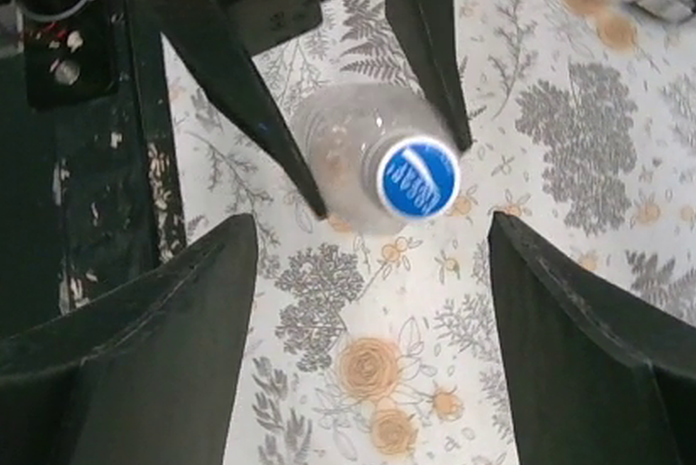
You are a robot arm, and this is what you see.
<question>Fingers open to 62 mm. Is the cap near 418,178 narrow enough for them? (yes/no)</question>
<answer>yes</answer>
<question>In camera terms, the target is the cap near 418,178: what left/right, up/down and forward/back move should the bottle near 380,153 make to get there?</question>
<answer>12 mm to the right / 8 mm down / 5 mm back</answer>
